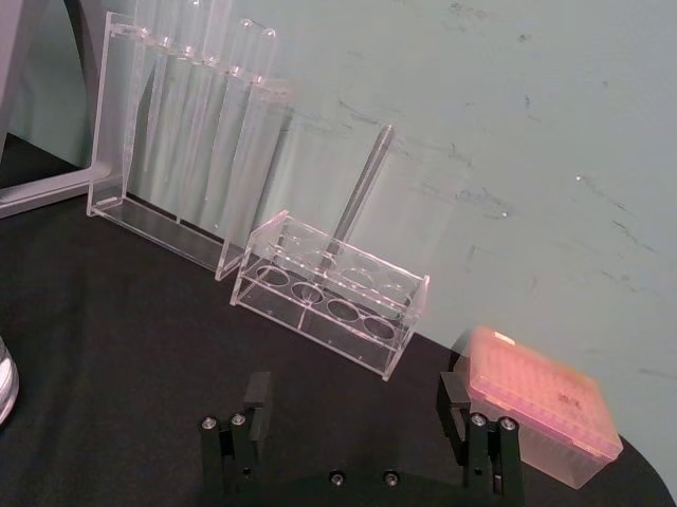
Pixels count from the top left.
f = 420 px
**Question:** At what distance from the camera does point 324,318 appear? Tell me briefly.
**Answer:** Approximately 38.5 centimeters.

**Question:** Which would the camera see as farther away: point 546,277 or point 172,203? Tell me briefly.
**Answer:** Point 172,203 is the farther one.

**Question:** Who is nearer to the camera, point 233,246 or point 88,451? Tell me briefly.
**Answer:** point 88,451

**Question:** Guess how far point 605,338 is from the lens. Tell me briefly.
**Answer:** Looks like 37.8 centimeters.

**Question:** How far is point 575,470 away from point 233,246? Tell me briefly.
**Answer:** They're about 34.1 centimeters apart.

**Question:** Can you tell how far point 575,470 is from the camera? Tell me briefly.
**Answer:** Point 575,470 sits about 31.9 centimeters away.

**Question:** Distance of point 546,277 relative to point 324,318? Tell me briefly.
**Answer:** Estimated: 20.5 centimeters.

